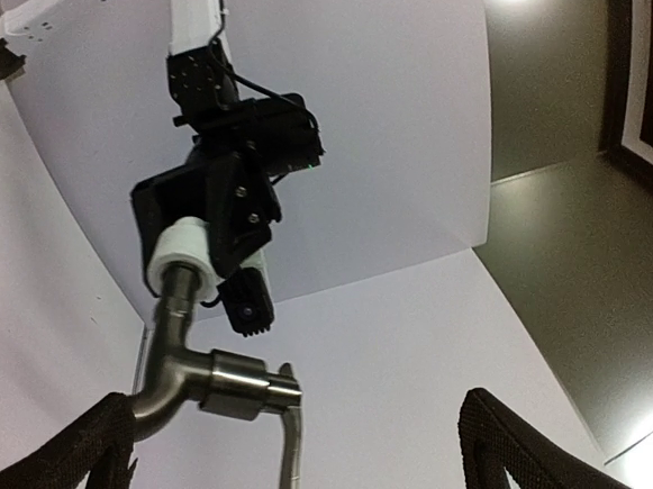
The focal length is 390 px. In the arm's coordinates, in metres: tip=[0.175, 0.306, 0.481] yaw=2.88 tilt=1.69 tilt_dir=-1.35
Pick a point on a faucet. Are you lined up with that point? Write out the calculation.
Faucet: at (217, 382)
Where the gripper would land if it went straight down: left of the image
Gap right in the image ~ 0.003 m
Gap up in the image ~ 0.051 m
Image right, in the arm's axes = (cos(yaw), sin(yaw)) = (cos(2.88), sin(2.88)) = (-0.966, 0.259)
Image up, in the arm's axes = (-sin(yaw), cos(yaw)) = (-0.259, -0.966)
Move = gap right * image right + gap up * image up = 0.003 * (-0.966, 0.259) + 0.051 * (-0.259, -0.966) = (-0.016, -0.048) m
New position = tip + move = (0.175, 0.306) + (-0.016, -0.048) = (0.159, 0.258) m
Distance to move = sqrt((-0.016)**2 + (-0.048)**2) = 0.051 m
Lined up (within 0.02 m)? 0.051 >= 0.02, so no
